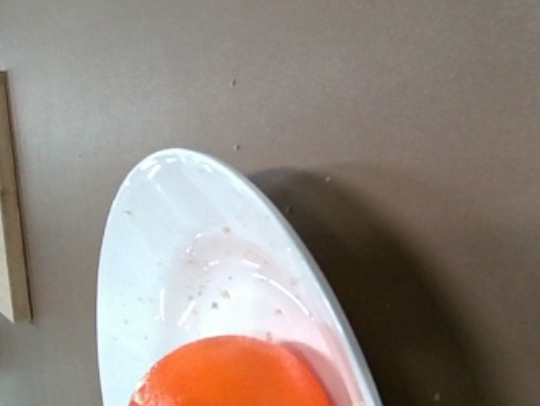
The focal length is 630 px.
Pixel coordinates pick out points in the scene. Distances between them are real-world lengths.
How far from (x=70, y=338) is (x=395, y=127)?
0.414 m

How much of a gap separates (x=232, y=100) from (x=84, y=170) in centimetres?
21.3

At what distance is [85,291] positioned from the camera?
0.469m

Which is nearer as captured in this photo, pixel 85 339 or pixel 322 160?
pixel 322 160

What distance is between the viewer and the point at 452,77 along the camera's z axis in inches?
6.25

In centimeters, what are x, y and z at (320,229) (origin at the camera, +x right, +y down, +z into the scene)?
(1.7, 0.9, 21.4)

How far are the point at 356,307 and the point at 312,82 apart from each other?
7.5 centimetres

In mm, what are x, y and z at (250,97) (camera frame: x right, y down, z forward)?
(-7, -40, 246)

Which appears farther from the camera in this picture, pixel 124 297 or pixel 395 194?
pixel 124 297

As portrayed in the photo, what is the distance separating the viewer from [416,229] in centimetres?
17.4

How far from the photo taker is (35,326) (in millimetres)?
632

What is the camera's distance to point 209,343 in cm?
20.4

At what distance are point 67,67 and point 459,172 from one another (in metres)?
0.350

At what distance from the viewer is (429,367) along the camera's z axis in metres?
0.174

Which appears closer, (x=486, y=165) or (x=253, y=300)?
(x=486, y=165)

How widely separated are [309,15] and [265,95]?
3.8 centimetres

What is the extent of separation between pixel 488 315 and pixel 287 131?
4.00 inches

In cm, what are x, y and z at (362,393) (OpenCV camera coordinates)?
(2.2, 4.5, 14.5)

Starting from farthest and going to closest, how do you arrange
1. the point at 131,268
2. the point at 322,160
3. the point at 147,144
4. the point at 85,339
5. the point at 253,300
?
the point at 85,339 > the point at 147,144 > the point at 131,268 > the point at 253,300 > the point at 322,160

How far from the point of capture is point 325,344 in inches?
7.66

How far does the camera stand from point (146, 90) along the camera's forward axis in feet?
1.092

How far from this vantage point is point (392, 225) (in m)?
0.183

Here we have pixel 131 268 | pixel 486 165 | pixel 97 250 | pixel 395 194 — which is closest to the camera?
pixel 486 165
